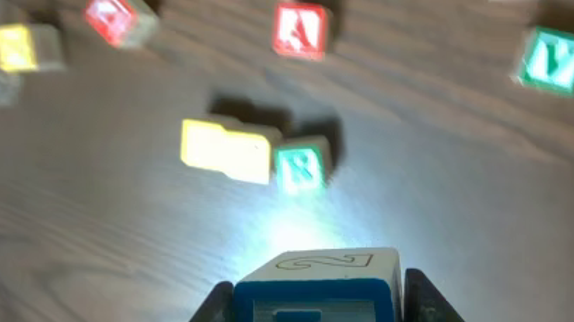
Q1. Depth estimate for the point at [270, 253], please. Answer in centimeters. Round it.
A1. 35 cm from the camera.

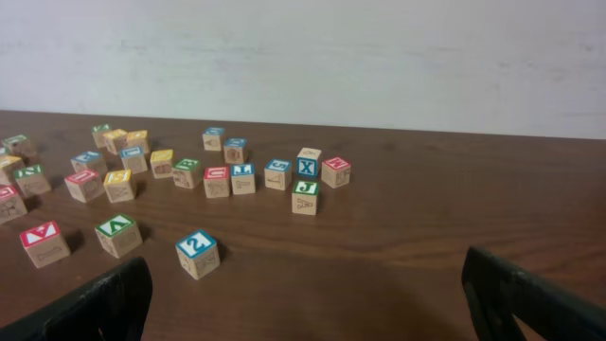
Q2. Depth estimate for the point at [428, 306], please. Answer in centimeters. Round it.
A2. 27 cm from the camera.

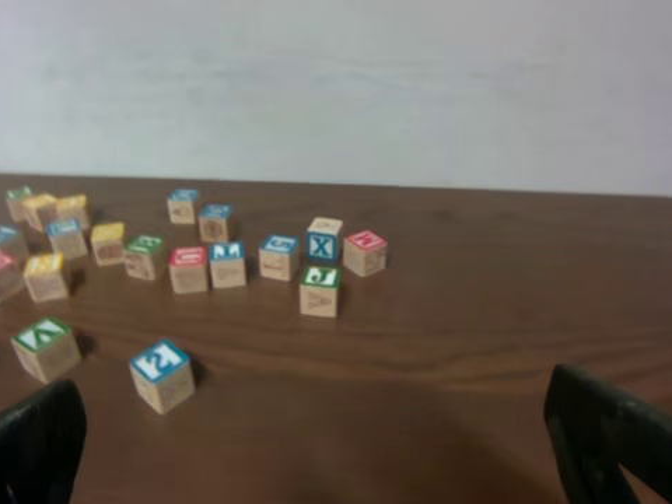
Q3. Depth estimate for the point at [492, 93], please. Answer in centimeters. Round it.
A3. 55 cm from the camera.

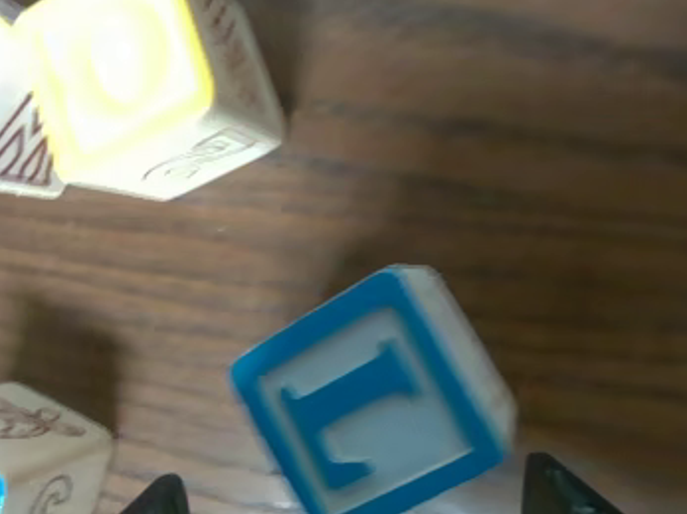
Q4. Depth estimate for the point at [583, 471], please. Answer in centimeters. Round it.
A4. 11 cm from the camera.

